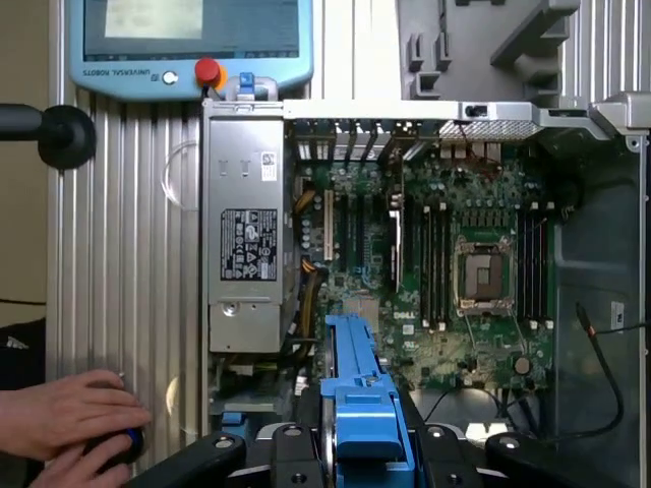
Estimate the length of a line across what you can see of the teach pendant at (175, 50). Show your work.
True size ≈ 29.8 cm
Edge pixels: (69, 50), (311, 50)
Size in pixels = 311 − 69 = 242 px
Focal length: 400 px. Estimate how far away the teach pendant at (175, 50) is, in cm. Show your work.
Depth = focal length × true size / size in pixels = 400 × 29.8 / 242 = 49.3 cm
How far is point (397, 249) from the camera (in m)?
0.435
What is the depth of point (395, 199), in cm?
44.7
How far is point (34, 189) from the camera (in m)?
1.387
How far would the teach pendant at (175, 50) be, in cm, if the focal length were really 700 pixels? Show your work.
Depth = focal length × true size / size in pixels = 700 × 29.8 / 242 = 86.2 cm
